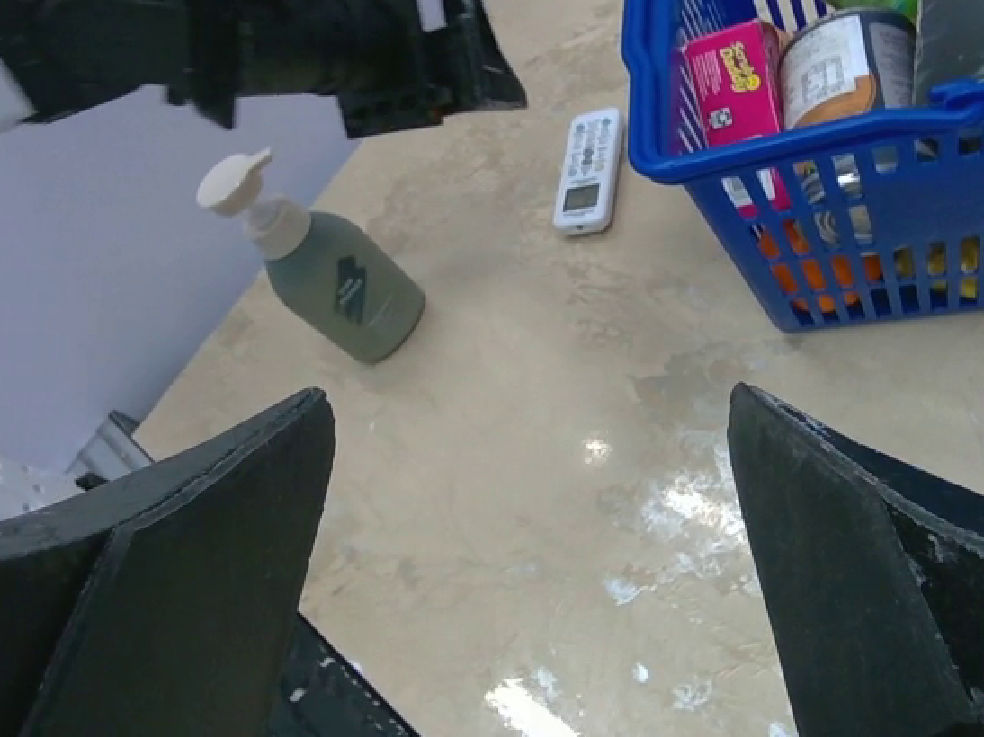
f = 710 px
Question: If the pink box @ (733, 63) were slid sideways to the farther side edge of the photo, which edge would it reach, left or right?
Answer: left

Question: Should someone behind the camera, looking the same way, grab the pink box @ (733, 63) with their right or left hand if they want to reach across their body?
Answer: left

